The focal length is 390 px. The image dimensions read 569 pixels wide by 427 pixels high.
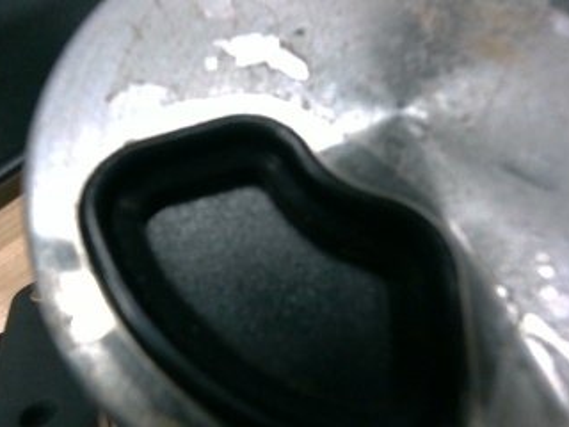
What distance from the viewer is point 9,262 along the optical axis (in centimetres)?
14.7

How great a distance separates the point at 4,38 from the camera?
18.3 centimetres

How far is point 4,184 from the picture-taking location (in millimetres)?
151

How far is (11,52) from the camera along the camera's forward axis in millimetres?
180

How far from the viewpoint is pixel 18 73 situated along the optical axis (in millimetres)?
175

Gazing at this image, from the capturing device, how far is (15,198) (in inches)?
6.29

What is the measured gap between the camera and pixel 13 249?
0.149 meters

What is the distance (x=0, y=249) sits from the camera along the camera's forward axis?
148mm

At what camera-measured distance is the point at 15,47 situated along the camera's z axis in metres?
0.181
